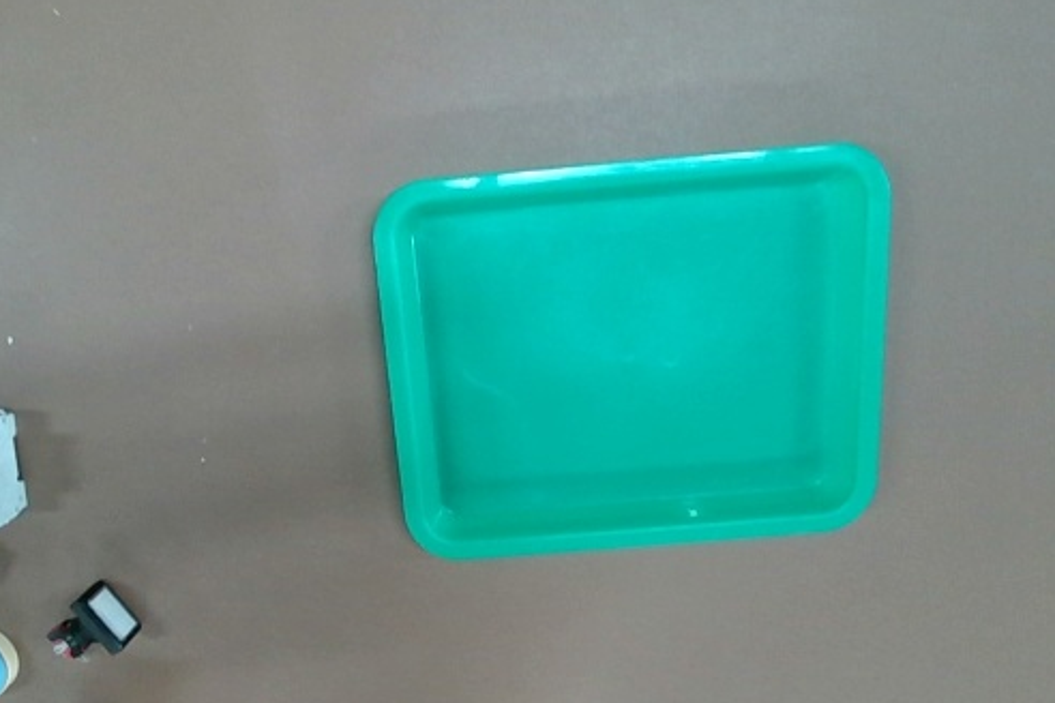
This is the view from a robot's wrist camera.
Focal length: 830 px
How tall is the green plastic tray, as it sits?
25 millimeters

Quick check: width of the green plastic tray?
331 millimeters

